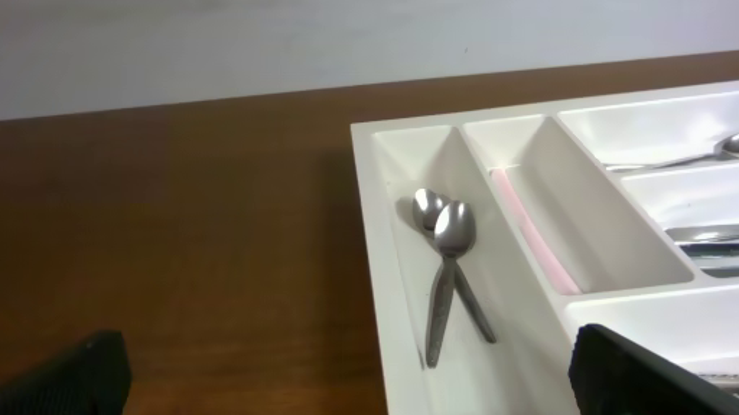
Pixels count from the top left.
How far to the left or right of where the gripper is pointing is the tray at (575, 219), in inches?
6.6 right
Give the depth of the tray relative to the camera. (in inches) Leave out the unit.
14.0
